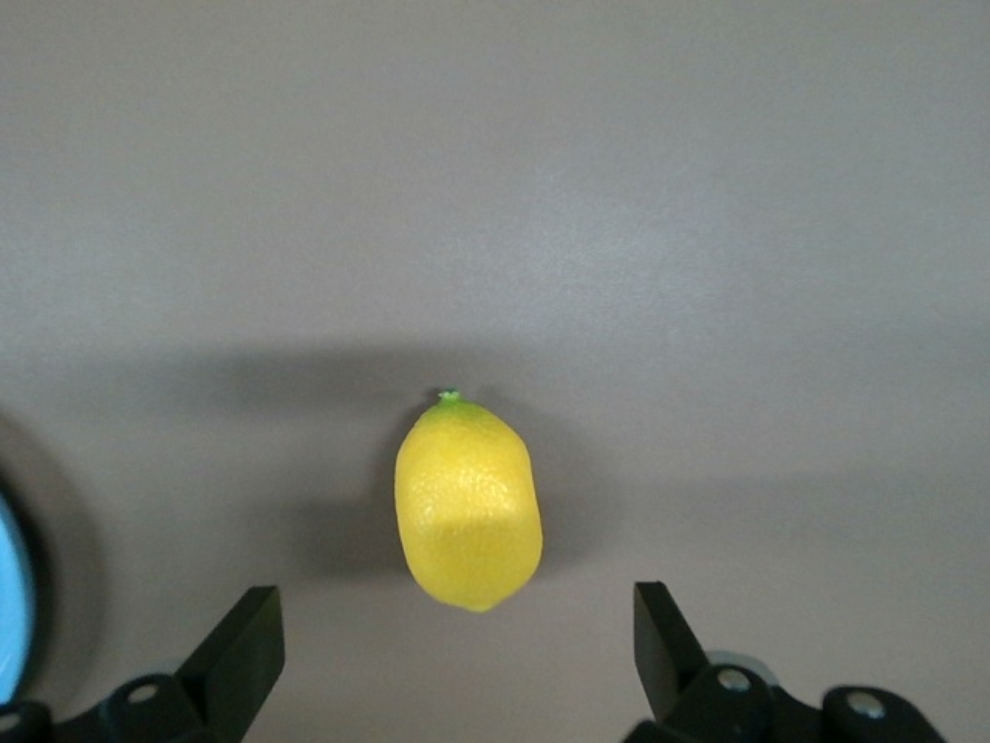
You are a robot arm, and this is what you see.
Does the TCP fall short of the lemon located at (466, 505) after 3.5 cm along its heading? Answer in JSON.
=> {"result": true}
